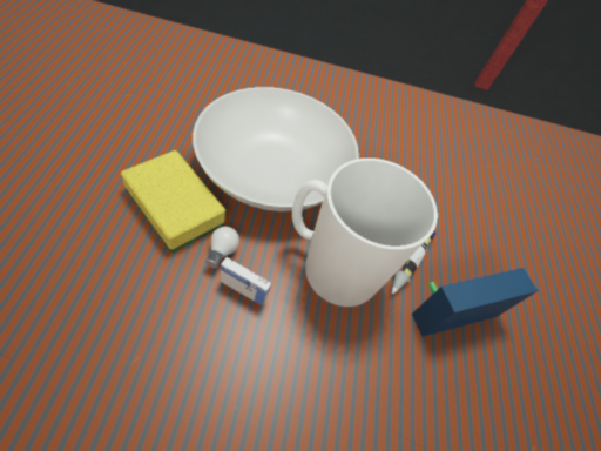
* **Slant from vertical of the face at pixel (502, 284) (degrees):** 90 degrees
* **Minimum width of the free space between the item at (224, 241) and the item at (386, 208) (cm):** 6.0 centimeters
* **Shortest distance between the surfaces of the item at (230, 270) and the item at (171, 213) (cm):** 5.2 centimeters
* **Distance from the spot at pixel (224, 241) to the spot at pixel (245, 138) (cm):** 17.5 centimeters
